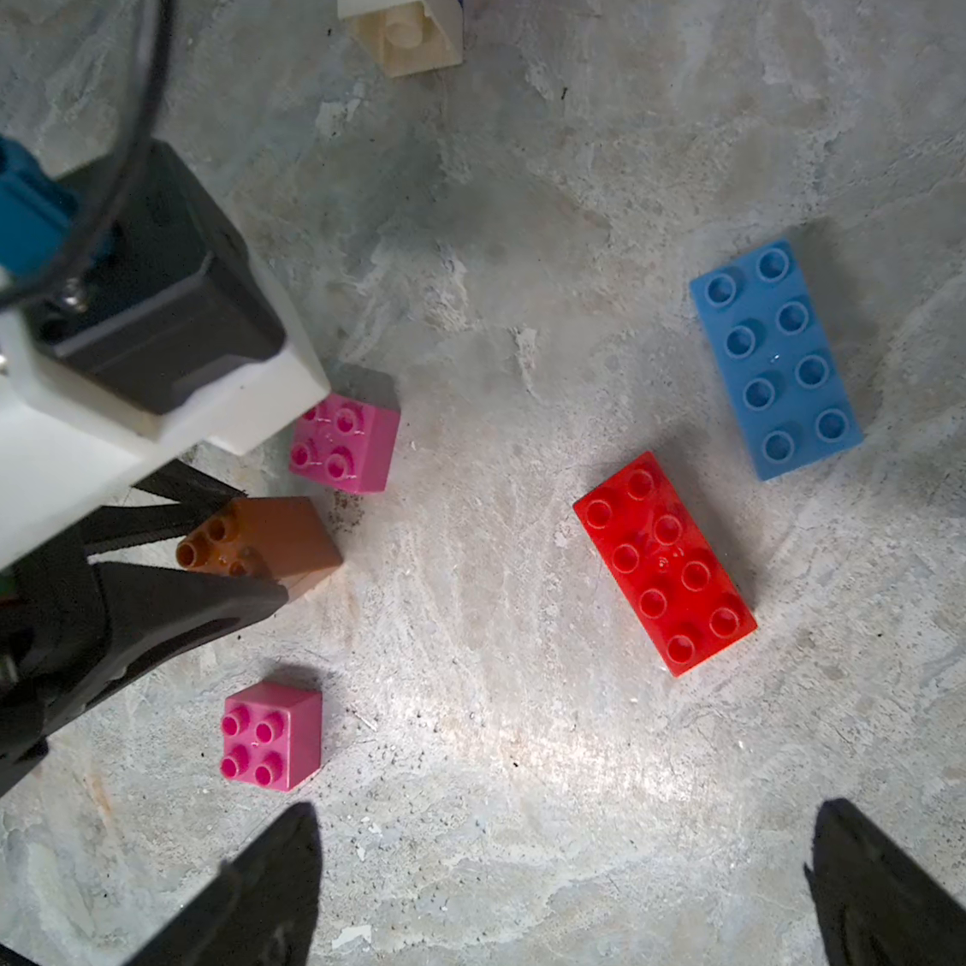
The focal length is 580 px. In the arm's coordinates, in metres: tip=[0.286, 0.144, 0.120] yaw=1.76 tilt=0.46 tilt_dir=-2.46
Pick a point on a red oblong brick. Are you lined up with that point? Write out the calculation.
Red oblong brick: pixel (664, 566)
Spot straight below the gripper: (636, 633)
Offset right in the picture: about 0.011 m
Offset up in the picture: about 0.026 m
Picture right, in the arm's axes = (cos(yaw), sin(yaw)) = (cos(1.76), sin(1.76)) = (-0.188, 0.982)
Picture up, in the arm's axes = (-sin(yaw), cos(yaw)) = (-0.982, -0.188)
Move = offset right * picture right + offset up * picture up = 0.011 * (-0.188, 0.982) + 0.026 * (-0.982, -0.188) = (-0.028, 0.006) m
Goal = tip + move = (0.286, 0.144) + (-0.028, 0.006) = (0.258, 0.150) m
Length of the move = sqrt((-0.028)^2 + 0.006^2) = 0.029 m
Lined up (within 0.02 m)? 0.029 >= 0.02, so no
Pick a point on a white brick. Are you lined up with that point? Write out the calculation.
White brick: pixel (407, 32)
Spot straight below the gripper: (636, 633)
Offset right in the picture: about -0.079 m
Offset up in the picture: about 0.193 m
Picture right, in the arm's axes = (cos(yaw), sin(yaw)) = (cos(1.76), sin(1.76)) = (-0.188, 0.982)
Picture up, in the arm's axes = (-sin(yaw), cos(yaw)) = (-0.982, -0.188)
Move = offset right * picture right + offset up * picture up = -0.079 * (-0.188, 0.982) + 0.193 * (-0.982, -0.188) = (-0.175, -0.114) m
Goal = tip + move = (0.286, 0.144) + (-0.175, -0.114) = (0.111, 0.030) m
Length of the move = sqrt((-0.175)^2 + (-0.114)^2) = 0.209 m
Lined up (within 0.02 m)? 0.209 >= 0.02, so no
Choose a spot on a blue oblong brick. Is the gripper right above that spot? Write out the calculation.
Blue oblong brick: pixel (775, 361)
Spot straight below the gripper: (636, 633)
Offset right in the picture: about 0.042 m
Offset up in the picture: about 0.086 m
Picture right, in the arm's axes = (cos(yaw), sin(yaw)) = (cos(1.76), sin(1.76)) = (-0.188, 0.982)
Picture up, in the arm's axes = (-sin(yaw), cos(yaw)) = (-0.982, -0.188)
Move = offset right * picture right + offset up * picture up = 0.042 * (-0.188, 0.982) + 0.086 * (-0.982, -0.188) = (-0.092, 0.025) m
Goal = tip + move = (0.286, 0.144) + (-0.092, 0.025) = (0.194, 0.169) m
Length of the move = sqrt((-0.092)^2 + 0.025^2) = 0.095 m
Lined up (within 0.02 m)? 0.095 >= 0.02, so no
